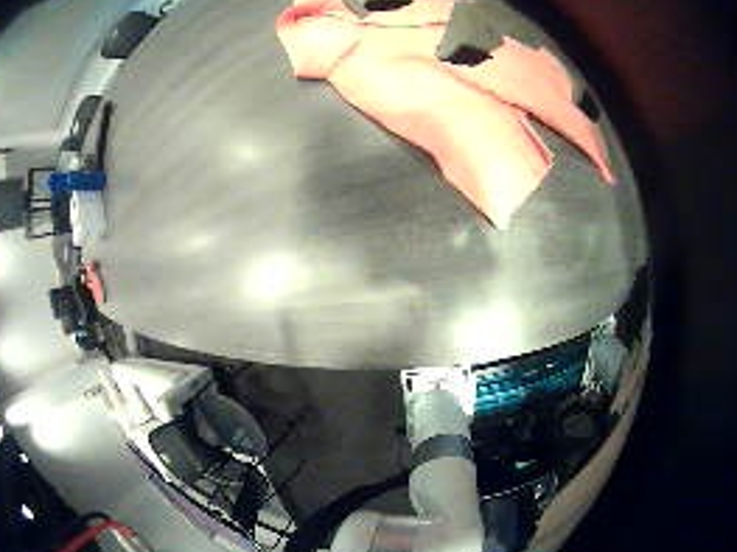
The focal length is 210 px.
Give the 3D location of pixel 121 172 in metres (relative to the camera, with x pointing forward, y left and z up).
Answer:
(0.281, 0.649, 0.344)

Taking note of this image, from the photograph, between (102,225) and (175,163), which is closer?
(175,163)

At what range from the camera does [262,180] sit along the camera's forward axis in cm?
26.3

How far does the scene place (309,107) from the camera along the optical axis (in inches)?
9.44

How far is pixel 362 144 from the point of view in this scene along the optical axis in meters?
0.245

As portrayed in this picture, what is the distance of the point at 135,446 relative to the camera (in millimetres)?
1073

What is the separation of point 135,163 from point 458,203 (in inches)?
27.36

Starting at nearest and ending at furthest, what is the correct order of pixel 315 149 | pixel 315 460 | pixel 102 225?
pixel 315 149
pixel 102 225
pixel 315 460

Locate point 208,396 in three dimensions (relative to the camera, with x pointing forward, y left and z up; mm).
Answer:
(804, 824, -685)

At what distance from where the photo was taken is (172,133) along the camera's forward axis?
25.5 centimetres

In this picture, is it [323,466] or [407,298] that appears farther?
[323,466]

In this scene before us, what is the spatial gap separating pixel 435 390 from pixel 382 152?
0.373 meters

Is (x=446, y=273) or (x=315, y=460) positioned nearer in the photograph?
(x=446, y=273)

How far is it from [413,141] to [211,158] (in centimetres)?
31.1

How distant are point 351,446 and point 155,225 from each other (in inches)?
67.91

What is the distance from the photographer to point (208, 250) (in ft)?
0.954

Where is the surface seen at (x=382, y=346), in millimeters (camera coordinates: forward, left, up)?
(284, -22, -93)

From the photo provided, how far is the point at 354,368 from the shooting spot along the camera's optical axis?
295mm

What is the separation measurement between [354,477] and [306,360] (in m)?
1.847

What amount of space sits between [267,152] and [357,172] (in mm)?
134

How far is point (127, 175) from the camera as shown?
28.1 centimetres

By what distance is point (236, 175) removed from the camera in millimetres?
264

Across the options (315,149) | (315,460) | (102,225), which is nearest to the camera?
(315,149)
